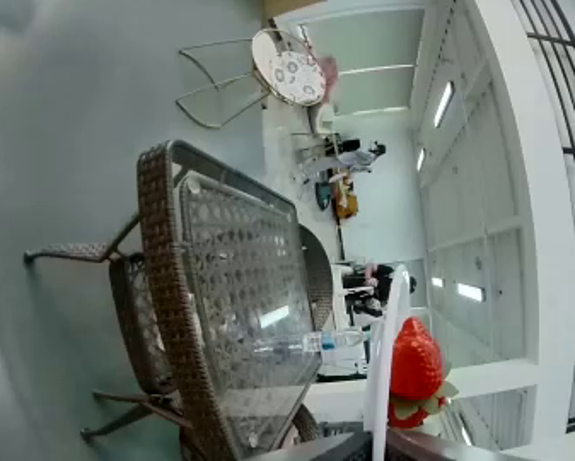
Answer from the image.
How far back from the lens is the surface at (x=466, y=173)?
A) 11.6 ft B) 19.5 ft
A)
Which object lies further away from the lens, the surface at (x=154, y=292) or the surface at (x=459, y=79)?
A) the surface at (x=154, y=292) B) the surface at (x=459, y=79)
B)
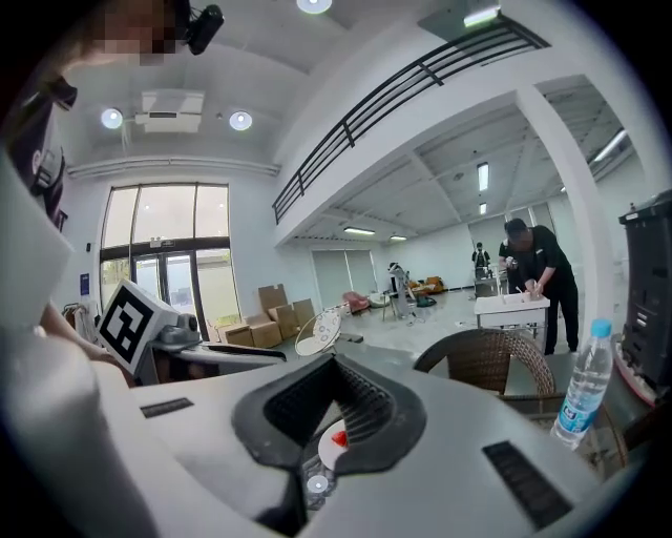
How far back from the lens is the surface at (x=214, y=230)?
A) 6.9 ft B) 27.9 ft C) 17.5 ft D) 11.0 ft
D)
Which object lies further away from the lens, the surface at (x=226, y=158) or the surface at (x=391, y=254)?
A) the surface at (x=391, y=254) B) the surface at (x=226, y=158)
A)
